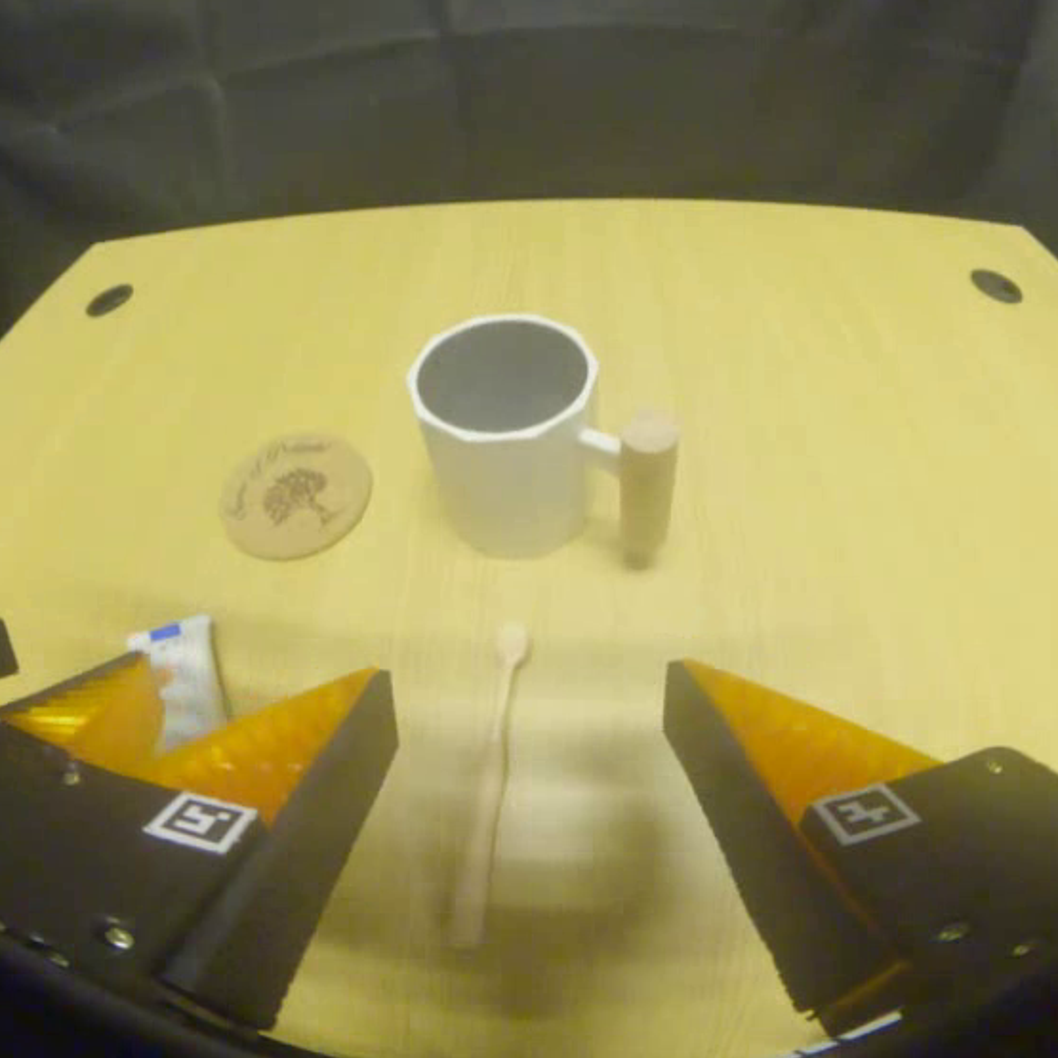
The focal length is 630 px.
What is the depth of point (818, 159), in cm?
55.6
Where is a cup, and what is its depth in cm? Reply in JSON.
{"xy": [508, 437], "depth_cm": 21.8}
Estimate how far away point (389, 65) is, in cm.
54.9
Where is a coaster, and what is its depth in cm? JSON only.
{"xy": [296, 496], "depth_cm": 32.0}
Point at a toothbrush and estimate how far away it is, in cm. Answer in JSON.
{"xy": [479, 872], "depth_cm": 18.7}
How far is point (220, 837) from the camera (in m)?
0.06
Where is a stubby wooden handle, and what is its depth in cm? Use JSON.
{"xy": [647, 485], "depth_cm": 22.5}
